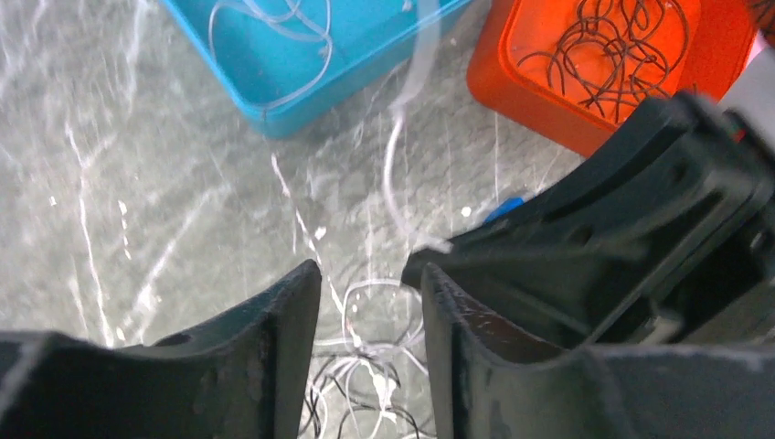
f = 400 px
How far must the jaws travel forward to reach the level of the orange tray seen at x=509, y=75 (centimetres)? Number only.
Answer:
15.6
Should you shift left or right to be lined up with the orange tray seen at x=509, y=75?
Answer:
right
